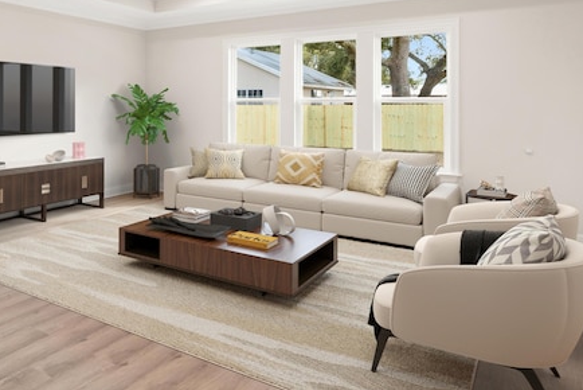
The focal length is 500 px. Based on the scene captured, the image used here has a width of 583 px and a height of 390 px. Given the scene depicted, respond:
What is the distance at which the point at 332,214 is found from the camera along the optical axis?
524 centimetres

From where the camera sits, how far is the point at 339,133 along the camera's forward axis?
6.44 m

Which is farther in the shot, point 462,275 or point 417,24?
point 417,24

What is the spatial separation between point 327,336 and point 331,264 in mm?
981

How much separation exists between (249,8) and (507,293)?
5324mm

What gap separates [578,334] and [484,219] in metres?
1.32

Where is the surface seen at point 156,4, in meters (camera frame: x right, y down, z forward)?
(-1.92, -2.70, 6.80)

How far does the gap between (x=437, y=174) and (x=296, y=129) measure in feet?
6.60

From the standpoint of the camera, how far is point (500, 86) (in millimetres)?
5346

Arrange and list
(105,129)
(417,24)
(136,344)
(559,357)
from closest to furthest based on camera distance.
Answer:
(559,357) → (136,344) → (417,24) → (105,129)

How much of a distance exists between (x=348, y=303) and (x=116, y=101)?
206 inches

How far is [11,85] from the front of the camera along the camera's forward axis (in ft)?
18.2

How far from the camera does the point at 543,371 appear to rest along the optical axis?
278 cm

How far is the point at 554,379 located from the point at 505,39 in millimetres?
3727

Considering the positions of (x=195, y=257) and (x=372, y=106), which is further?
(x=372, y=106)

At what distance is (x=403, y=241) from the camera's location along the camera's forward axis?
16.1 feet

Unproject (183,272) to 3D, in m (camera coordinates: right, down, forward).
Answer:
(-0.88, 0.62, 4.03)

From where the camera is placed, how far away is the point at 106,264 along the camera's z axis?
4188 mm

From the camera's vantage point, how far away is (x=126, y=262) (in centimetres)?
424

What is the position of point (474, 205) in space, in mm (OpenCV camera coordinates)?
(1398, 71, 3960)

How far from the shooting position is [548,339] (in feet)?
7.28

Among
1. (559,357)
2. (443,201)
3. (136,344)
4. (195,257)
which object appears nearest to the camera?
(559,357)

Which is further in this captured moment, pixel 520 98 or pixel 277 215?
pixel 520 98
